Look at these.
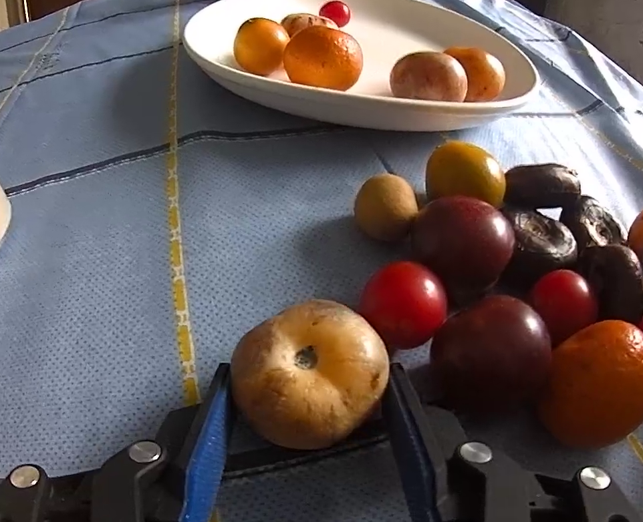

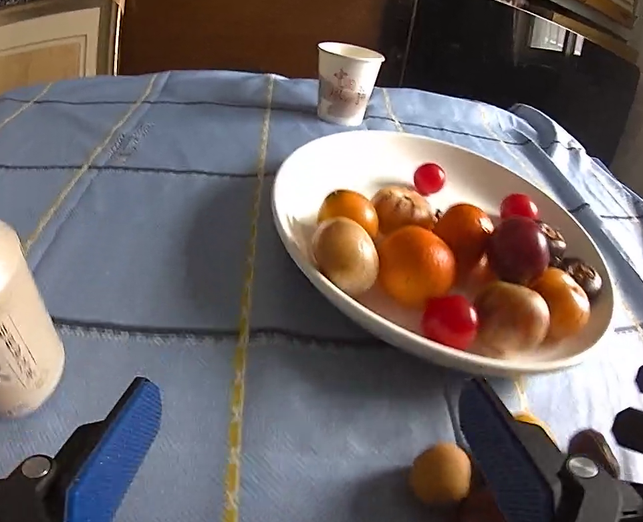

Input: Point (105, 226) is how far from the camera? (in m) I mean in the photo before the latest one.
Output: 0.169 m
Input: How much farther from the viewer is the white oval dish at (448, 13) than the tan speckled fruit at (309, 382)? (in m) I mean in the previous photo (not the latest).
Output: 0.222 m
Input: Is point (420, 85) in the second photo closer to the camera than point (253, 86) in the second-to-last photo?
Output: no
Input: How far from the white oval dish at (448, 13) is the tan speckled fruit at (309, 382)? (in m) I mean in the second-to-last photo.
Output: 0.365 m
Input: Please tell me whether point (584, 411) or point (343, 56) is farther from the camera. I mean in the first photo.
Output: point (343, 56)
